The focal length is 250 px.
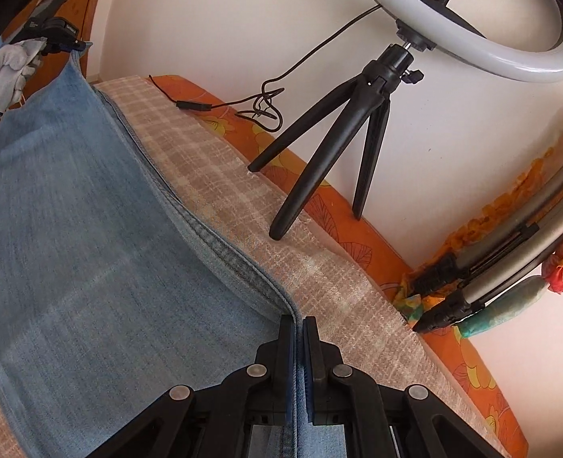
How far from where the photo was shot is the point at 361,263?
25.4 cm

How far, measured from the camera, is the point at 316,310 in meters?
0.185

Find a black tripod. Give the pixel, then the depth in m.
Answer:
[331, 139], 0.190 m

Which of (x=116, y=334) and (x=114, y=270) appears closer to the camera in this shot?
(x=116, y=334)

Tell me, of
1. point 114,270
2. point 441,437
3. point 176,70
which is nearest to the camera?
point 441,437

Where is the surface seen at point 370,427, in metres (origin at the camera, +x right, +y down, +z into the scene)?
(0.022, 0.049, 0.044)

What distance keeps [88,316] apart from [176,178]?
14.5 centimetres

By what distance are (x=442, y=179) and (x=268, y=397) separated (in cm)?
25.7

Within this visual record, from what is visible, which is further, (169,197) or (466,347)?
(466,347)

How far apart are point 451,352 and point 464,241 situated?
0.456ft

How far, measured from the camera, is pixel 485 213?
0.183 meters

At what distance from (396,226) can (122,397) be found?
31.4 centimetres

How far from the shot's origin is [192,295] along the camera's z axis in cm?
15.1

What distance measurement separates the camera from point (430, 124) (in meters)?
0.205

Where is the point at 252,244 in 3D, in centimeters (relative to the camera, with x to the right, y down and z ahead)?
(-2.3, 1.2, 20.2)

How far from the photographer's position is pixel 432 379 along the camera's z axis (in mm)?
180

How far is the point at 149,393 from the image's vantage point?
0.107 meters

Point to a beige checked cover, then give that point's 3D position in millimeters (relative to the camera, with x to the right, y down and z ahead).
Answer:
(251, 203), at (-29, -24, 234)

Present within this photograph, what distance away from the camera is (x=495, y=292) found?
6.04 inches
